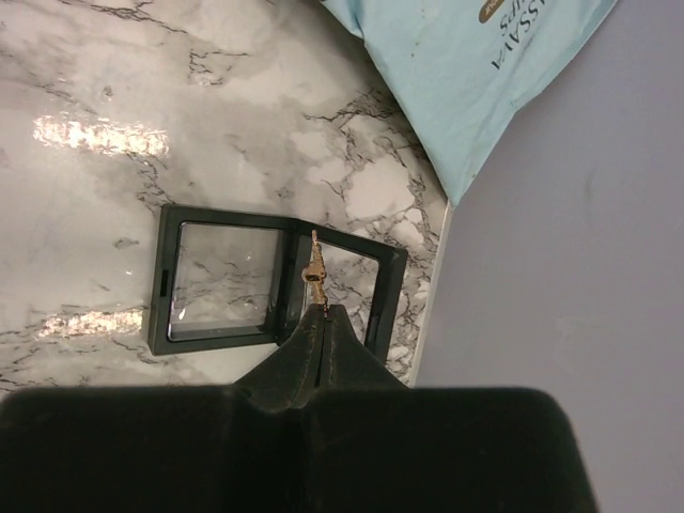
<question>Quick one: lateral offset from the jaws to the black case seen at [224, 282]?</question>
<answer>left 0.055 meters</answer>
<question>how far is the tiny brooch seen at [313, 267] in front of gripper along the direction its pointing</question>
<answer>approx. 0.019 meters</answer>
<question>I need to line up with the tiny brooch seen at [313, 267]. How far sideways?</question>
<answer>left 0.006 meters</answer>
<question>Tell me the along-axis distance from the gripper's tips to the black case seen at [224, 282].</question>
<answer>approx. 0.048 meters</answer>
